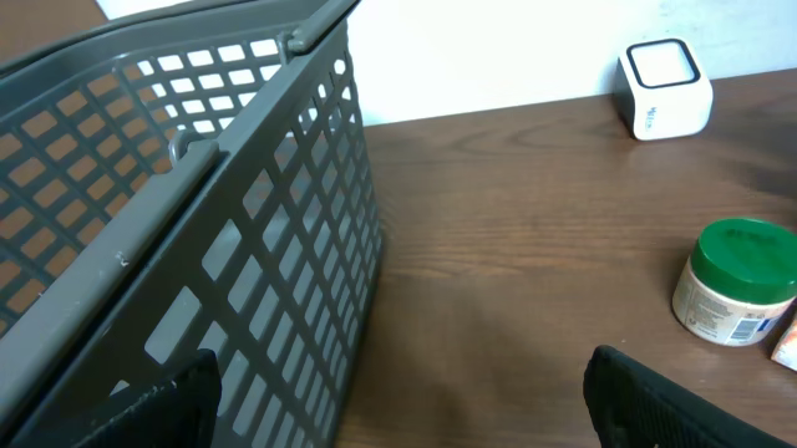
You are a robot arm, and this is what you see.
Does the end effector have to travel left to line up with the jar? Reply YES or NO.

NO

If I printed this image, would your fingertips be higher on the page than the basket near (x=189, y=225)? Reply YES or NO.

NO.

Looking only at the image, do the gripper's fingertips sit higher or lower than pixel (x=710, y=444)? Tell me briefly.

In the image, the gripper's fingertips appear higher than pixel (x=710, y=444).

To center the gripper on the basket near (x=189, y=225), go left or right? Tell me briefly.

Left, as far as I can tell.

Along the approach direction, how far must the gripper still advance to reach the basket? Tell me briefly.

4.2cm ahead.

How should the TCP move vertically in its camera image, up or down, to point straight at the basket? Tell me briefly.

It's up.

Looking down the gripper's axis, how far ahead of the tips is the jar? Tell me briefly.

16.2cm or so.

